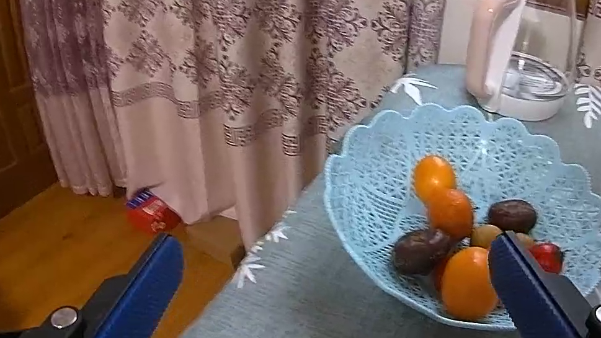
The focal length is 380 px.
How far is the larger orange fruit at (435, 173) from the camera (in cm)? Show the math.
True size ≈ 3.5 cm
Opposite edges: (414, 188), (450, 164)
Size in pixels = √((450 - 414)² + (188 - 164)²) = 43 px
Distance from the camera = focal length · true size / size in pixels = 380 · 3.5 / 43 = 30.9 cm
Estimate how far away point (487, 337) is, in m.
0.204
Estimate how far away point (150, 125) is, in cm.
113.1
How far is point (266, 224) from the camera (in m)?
1.012
